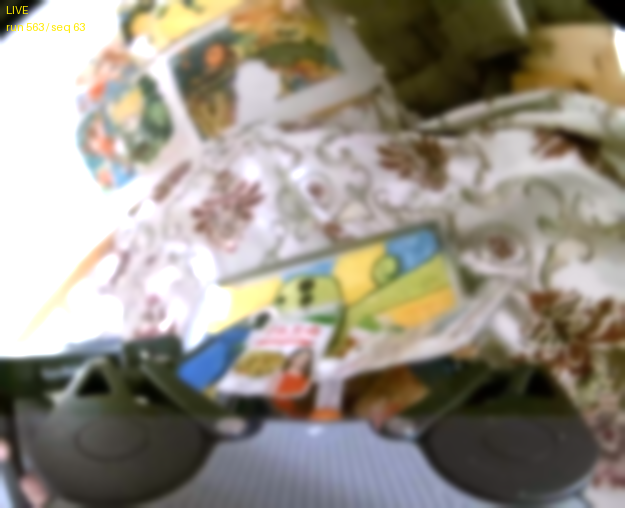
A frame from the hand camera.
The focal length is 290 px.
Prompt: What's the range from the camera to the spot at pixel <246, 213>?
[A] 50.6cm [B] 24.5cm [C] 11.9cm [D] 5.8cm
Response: A

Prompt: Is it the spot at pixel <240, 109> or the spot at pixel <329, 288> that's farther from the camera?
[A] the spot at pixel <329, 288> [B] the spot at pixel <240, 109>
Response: B

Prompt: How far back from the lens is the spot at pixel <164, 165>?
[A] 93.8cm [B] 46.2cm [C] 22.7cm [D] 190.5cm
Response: A

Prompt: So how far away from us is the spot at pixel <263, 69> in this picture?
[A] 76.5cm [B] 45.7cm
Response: A

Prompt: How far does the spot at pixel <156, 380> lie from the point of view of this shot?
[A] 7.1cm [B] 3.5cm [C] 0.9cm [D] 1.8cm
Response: A

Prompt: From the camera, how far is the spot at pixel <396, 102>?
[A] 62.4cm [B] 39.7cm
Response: A

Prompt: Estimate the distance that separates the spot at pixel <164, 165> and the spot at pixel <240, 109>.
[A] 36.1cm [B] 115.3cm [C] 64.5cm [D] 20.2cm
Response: A

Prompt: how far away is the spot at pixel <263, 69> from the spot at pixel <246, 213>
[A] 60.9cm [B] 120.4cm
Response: A

